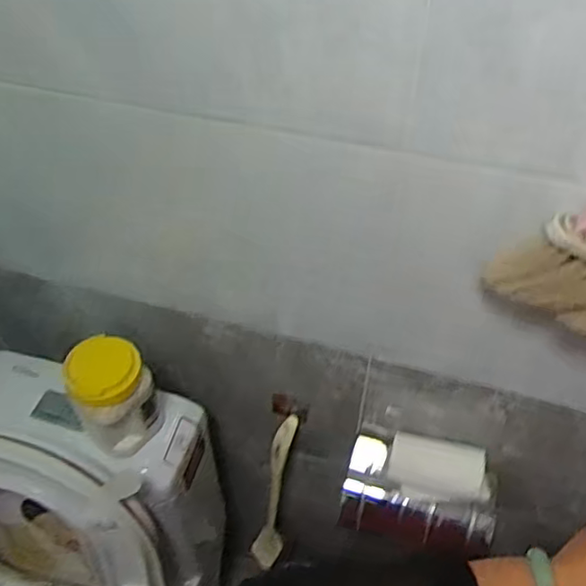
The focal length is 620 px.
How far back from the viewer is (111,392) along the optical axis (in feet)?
2.329

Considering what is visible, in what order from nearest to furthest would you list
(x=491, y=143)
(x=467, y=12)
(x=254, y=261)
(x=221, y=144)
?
(x=467, y=12), (x=491, y=143), (x=221, y=144), (x=254, y=261)

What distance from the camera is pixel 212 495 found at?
1164 mm

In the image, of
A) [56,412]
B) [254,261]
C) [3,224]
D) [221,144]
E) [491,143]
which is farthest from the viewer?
[3,224]

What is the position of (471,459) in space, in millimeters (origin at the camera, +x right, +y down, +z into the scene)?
(233, 217, 811)

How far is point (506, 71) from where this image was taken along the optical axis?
46.6cm

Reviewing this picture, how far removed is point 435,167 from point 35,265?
33.58 inches

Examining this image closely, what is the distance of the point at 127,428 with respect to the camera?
2.640ft

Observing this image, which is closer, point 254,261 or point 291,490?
point 254,261

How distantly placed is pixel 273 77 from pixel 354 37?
80 mm

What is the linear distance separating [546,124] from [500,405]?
395mm

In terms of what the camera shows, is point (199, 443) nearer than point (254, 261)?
No

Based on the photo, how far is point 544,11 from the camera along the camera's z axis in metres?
0.429

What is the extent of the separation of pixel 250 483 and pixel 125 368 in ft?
1.649

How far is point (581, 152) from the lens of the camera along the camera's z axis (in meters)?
0.491

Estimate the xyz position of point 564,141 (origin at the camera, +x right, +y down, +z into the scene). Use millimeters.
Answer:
(214, -120, 491)

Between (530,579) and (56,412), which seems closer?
(530,579)

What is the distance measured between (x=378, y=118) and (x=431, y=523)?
54.9 centimetres

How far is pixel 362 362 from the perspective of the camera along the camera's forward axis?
767mm

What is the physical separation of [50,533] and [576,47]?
91.3 cm

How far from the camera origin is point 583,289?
0.533 metres

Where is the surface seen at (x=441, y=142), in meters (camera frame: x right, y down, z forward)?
(0.127, -0.129, 0.534)

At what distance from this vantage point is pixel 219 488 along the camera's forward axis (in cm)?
116.3
